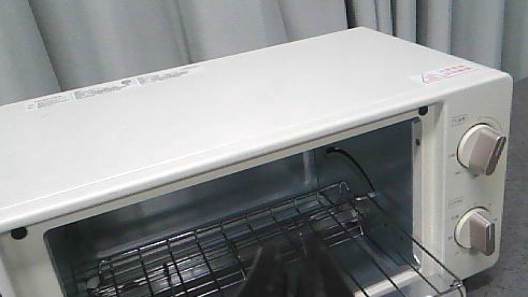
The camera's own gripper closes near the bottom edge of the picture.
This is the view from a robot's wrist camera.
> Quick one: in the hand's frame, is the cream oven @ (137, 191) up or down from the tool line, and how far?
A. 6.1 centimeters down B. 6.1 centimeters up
A.
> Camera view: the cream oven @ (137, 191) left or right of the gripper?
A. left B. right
A.
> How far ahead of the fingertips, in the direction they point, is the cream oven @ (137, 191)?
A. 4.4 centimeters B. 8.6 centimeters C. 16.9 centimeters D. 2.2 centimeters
C.
